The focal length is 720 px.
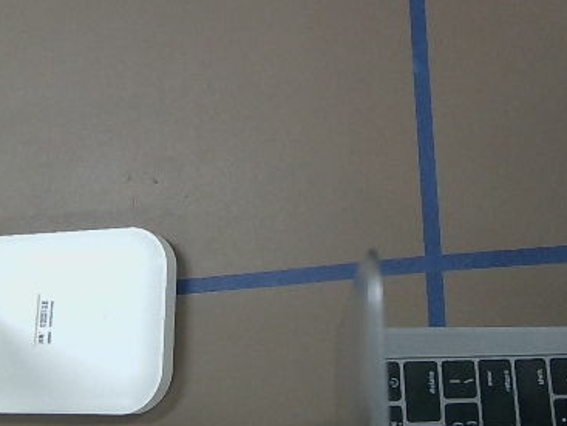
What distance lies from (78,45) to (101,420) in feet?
0.892

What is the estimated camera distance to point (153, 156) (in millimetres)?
501

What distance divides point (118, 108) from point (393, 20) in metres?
0.202

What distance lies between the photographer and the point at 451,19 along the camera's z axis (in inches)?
17.86

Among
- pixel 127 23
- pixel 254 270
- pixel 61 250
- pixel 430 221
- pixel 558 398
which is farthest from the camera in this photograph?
pixel 127 23

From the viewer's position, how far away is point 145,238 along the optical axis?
1.548 feet

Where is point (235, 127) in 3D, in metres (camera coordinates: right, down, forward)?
(-0.032, -0.058, 0.486)

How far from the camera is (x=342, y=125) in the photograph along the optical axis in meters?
0.461

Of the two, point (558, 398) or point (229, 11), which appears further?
point (229, 11)

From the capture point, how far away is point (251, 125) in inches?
19.00

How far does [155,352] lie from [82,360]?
5.1 cm

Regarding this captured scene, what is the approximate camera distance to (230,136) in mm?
485

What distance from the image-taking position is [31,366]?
0.476 meters

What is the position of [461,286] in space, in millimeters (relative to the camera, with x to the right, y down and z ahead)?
(104, 43, 414)

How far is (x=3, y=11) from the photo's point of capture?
57.3 cm

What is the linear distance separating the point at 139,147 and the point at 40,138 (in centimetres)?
8.3

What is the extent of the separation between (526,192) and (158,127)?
250 mm

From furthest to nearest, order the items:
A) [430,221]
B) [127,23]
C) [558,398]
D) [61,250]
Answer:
[127,23] → [61,250] → [430,221] → [558,398]

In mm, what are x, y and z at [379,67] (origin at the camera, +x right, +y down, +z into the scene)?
(62, -94, 462)

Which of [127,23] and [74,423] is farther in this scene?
[127,23]

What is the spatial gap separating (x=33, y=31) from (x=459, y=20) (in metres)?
0.320

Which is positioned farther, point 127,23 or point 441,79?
point 127,23

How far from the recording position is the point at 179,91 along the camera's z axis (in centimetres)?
50.6
